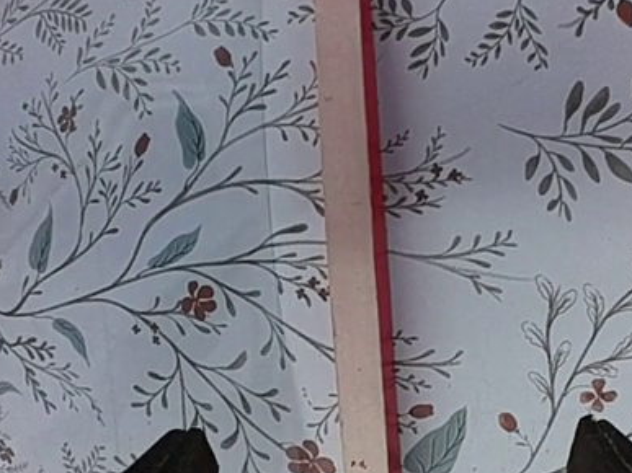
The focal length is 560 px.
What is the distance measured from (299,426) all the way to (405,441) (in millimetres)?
40

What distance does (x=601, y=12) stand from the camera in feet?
0.542

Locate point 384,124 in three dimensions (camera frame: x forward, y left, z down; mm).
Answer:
(192, -24, -39)

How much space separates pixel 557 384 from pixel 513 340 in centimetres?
2.3

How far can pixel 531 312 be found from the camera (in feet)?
0.582

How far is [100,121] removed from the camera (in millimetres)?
231

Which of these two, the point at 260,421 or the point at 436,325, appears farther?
the point at 260,421

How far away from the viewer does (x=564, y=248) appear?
173 mm

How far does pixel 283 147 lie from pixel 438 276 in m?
0.073

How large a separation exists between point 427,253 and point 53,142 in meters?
0.177

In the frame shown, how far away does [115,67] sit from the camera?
0.749ft

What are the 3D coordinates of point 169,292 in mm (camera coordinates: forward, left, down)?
(221, 60, 23)

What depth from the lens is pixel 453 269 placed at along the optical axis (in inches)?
7.29

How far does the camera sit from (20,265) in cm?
24.9

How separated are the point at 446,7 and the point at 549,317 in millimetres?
115

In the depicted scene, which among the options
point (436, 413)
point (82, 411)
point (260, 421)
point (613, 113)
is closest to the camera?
point (613, 113)

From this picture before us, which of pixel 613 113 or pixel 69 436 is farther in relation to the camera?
pixel 69 436

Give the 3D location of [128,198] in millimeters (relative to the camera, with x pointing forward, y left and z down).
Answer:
(226, 79, -15)

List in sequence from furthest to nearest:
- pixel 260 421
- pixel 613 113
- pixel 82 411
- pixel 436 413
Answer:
pixel 82 411 > pixel 260 421 > pixel 436 413 > pixel 613 113

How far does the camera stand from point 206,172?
21.4cm

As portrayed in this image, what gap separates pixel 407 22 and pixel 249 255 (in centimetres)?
10.4

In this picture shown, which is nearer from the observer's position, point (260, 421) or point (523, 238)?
point (523, 238)

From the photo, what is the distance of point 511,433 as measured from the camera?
0.590 ft
